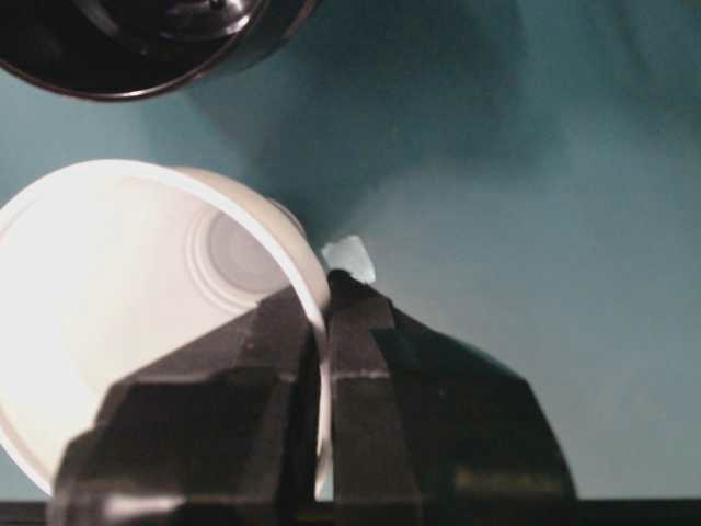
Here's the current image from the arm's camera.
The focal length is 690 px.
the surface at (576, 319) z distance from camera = 196 mm
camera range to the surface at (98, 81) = 131 mm
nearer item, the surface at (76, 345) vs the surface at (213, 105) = the surface at (76, 345)
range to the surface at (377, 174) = 188 mm
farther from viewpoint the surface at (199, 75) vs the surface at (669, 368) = the surface at (669, 368)
